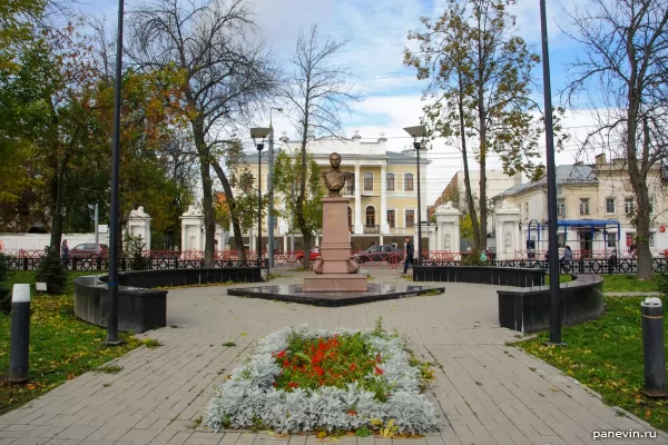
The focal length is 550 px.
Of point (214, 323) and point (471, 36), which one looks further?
point (471, 36)

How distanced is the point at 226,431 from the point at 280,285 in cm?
1446

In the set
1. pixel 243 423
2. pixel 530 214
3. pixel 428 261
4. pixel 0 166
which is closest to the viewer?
pixel 243 423

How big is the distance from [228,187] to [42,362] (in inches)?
838

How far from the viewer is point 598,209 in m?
53.8

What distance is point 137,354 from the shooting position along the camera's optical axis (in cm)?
767

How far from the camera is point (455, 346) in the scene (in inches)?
326

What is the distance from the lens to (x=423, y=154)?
213 ft

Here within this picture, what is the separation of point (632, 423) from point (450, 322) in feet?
19.3

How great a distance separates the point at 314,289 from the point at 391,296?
2.31 metres

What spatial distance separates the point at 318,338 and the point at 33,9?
36.1 feet

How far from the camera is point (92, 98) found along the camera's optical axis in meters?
17.8

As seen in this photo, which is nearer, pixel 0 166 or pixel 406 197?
pixel 0 166

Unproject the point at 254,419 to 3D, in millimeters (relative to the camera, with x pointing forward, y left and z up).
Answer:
(4793, 696, -1727)

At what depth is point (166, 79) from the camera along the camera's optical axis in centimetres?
1791

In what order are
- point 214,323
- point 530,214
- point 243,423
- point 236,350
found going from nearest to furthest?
point 243,423 < point 236,350 < point 214,323 < point 530,214

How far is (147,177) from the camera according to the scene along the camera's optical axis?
31453 mm

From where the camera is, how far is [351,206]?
211 feet

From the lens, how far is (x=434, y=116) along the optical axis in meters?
25.6

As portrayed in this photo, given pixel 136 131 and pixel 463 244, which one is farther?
pixel 463 244

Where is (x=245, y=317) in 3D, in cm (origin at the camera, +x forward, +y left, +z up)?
(1145, 185, -199)

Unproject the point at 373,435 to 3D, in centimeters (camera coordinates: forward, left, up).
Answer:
(460, -33, -179)

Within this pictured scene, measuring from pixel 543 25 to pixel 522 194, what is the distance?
5741 centimetres
